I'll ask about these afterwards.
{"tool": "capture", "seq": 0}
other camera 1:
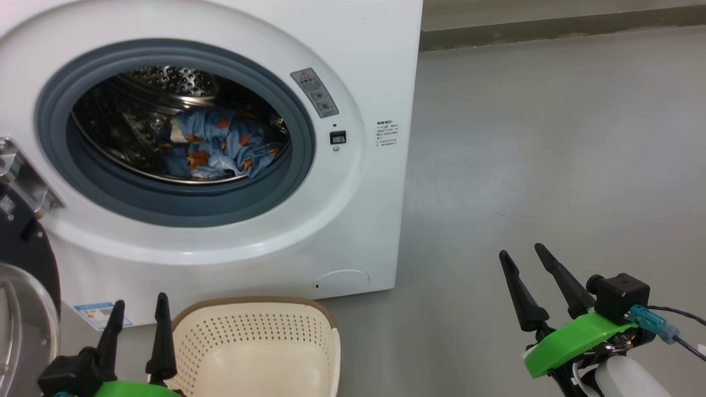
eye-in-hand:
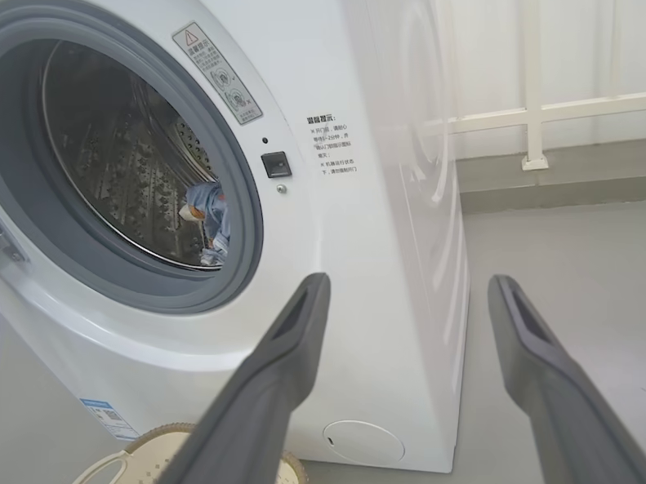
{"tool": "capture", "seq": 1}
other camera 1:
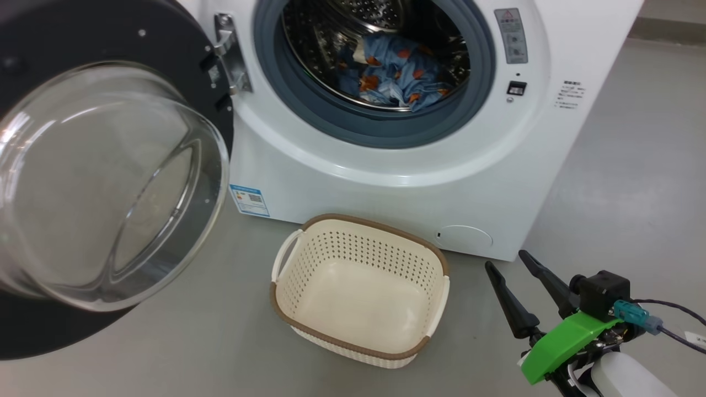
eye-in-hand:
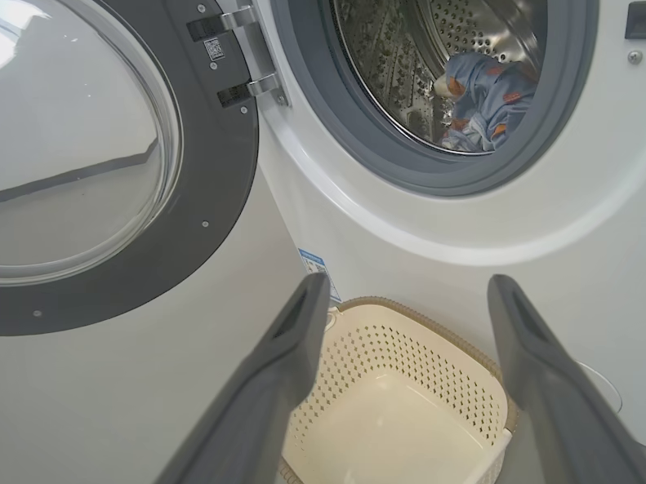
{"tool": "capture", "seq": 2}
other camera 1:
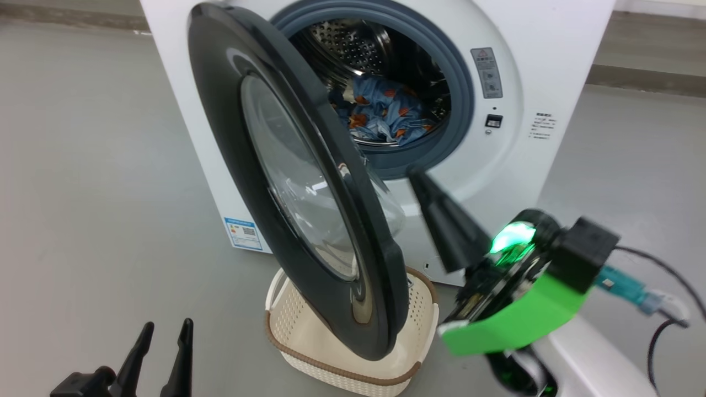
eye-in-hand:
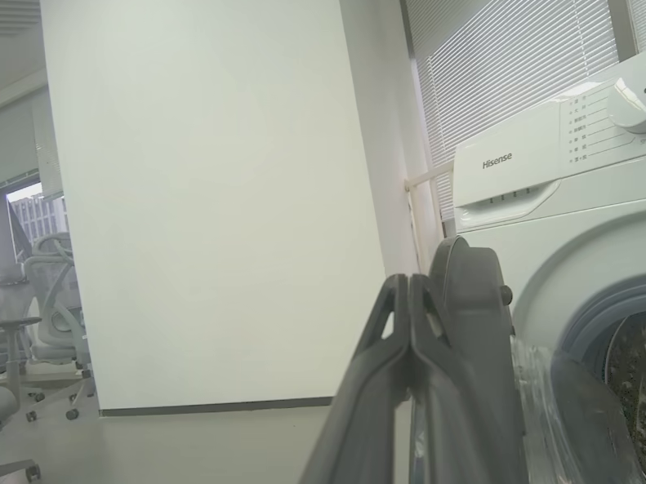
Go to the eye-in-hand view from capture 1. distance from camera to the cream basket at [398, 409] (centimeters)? 56.2
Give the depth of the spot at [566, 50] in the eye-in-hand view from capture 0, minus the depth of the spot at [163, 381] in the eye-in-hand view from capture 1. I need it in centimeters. 12.4
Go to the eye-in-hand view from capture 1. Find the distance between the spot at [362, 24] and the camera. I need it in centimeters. 54.8
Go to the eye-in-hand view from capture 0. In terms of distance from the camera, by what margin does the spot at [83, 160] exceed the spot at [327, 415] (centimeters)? 8.6
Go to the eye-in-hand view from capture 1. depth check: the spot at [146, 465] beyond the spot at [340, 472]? yes
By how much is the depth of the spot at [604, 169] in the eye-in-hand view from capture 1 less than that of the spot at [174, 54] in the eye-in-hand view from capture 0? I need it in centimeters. 5.5
